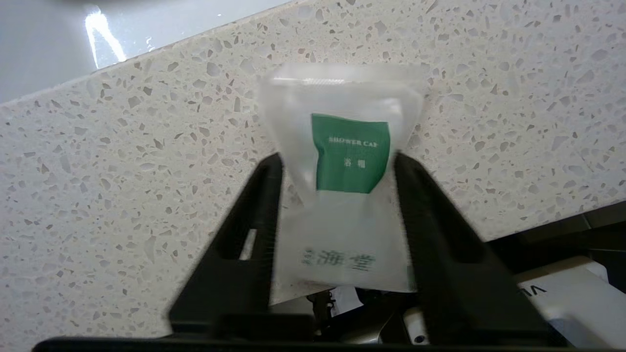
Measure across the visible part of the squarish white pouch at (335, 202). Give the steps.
Physical size ≈ 8.6 cm
Edges: (332, 284), (342, 64)
Size in pixels = √((342 - 332)² + (284 - 64)²) = 220 px
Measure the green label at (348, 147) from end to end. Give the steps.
Physical size ≈ 2.5 cm
Edges: (345, 191), (351, 119)
Size in pixels = √((351 - 345)² + (191 - 119)²) = 72 px
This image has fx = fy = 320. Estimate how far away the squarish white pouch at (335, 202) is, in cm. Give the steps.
Depth = focal length × physical size / size in pixels = 320 × 8.6 / 220 = 12.5 cm
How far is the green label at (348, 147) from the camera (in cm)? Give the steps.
Depth = focal length × physical size / size in pixels = 320 × 2.5 / 72 = 11.1 cm
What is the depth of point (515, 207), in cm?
14.7
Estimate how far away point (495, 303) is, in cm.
7.0
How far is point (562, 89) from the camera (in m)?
0.14
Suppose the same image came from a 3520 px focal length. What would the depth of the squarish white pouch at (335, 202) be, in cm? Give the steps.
Depth = focal length × physical size / size in pixels = 3520 × 8.6 / 220 = 137.6 cm
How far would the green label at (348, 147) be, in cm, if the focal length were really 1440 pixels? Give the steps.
Depth = focal length × physical size / size in pixels = 1440 × 2.5 / 72 = 50.0 cm
